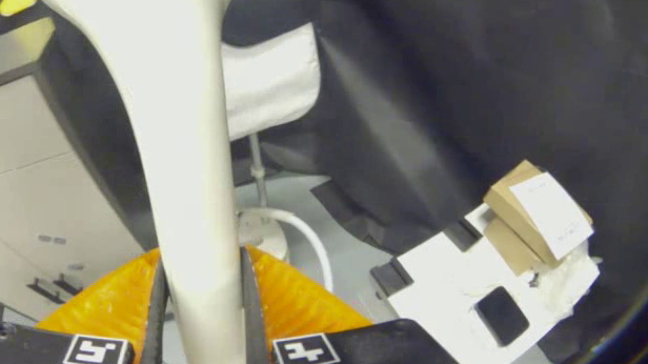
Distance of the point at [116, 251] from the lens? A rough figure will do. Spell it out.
twenty inches
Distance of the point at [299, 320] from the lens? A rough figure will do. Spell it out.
four inches
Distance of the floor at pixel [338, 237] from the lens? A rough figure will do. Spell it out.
forty-two inches
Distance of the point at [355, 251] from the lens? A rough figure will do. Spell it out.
thirty-nine inches
